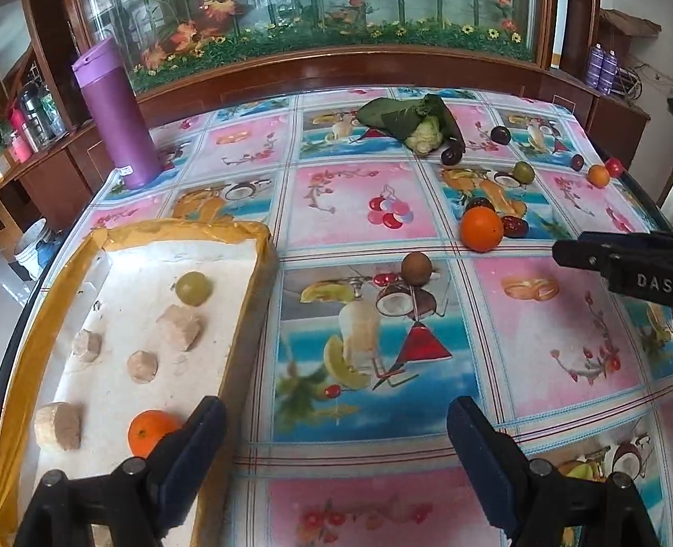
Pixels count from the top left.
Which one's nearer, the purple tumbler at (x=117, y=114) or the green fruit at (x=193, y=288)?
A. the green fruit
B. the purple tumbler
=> A
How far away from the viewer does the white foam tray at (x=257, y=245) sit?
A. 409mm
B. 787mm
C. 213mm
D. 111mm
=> C
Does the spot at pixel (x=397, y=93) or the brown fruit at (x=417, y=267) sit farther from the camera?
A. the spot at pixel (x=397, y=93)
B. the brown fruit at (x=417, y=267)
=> A
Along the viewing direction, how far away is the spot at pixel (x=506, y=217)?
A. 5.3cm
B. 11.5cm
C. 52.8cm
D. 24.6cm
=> D
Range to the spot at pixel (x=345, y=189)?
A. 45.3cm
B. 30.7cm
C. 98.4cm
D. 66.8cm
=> B
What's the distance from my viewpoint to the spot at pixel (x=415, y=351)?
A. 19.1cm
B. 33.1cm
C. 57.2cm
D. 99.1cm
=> A
